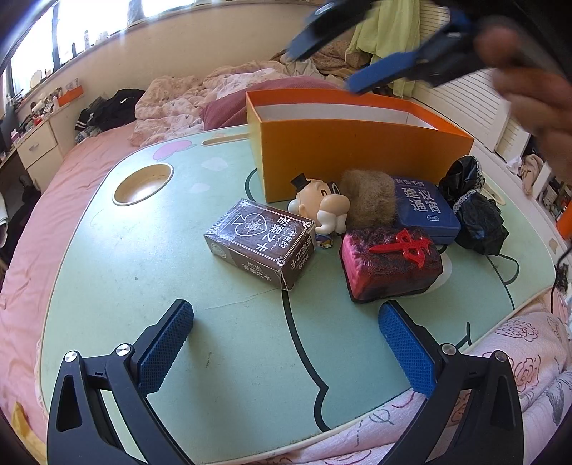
Operator: From the camera's point of view, how much farther is pixel <207, 214> than the green lap table at pixel <143, 258>?
Robot: 2.5 centimetres
Operator: Between the brown card box at pixel <263, 241> and the blue tin at pixel <425, 209>, what's the distance?
Robot: 11.7 centimetres
Operator: How far is it from pixel <95, 210> over to the cartoon figurine at pixel <322, 211>?
Robot: 22.6 centimetres
Operator: Work out how far the brown card box at pixel <263, 241> is from the camera's viewpoint.
Robot: 11.6 centimetres
Operator: Report the depth value at the brown fur ball at pixel <370, 199>.
Robot: 12.2 centimetres
